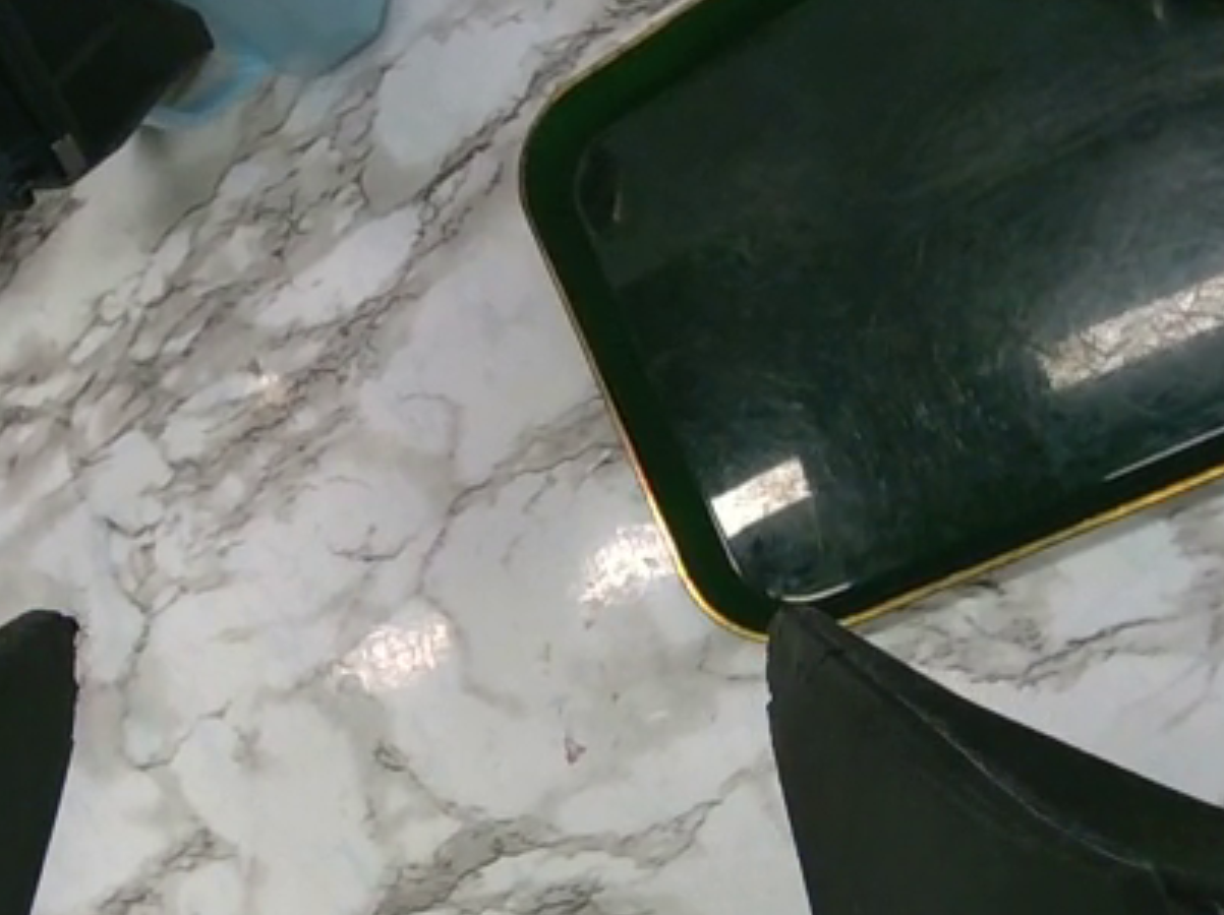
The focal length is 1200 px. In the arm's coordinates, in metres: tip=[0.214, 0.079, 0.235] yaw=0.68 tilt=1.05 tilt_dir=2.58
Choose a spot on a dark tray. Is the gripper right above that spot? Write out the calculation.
Dark tray: at (956, 242)
Going straight down, the gripper lands at: (831, 615)
Gap right in the picture ≈ 0.040 m
Gap up in the picture ≈ 0.102 m
Picture right, in the arm's axes = (cos(yaw), sin(yaw)) = (cos(0.68), sin(0.68)) = (0.778, 0.629)
Picture up, in the arm's axes = (-sin(yaw), cos(yaw)) = (-0.629, 0.778)
Move = gap right × picture right + gap up × picture up = 0.040 × (0.778, 0.629) + 0.102 × (-0.629, 0.778) = (-0.033, 0.105) m
Goal = tip + move = (0.214, 0.079) + (-0.033, 0.105) = (0.181, 0.184) m
Length of the move = √((-0.033)² + 0.105²) = 0.110 m
Lined up (within 0.02 m)? 0.110 ≥ 0.02, so no
